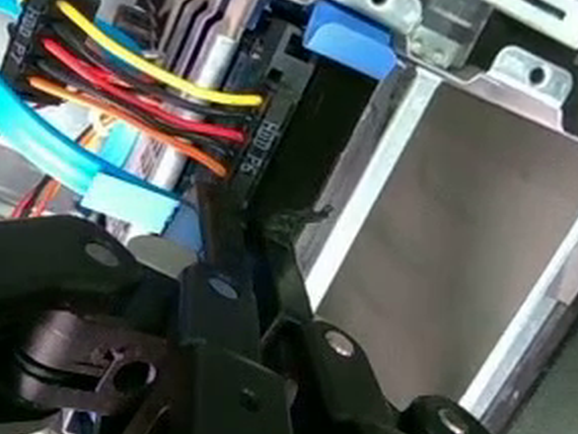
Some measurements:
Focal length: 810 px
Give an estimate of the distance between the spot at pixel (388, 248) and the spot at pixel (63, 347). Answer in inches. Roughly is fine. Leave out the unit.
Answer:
8
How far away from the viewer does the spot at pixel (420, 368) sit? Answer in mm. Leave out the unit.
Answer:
242
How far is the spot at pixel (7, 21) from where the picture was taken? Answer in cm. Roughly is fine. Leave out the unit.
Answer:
29
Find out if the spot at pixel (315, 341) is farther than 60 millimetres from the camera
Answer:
Yep
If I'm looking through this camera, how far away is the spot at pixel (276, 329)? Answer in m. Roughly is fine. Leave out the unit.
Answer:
0.13
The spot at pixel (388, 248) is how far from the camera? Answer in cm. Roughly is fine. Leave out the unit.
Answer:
29
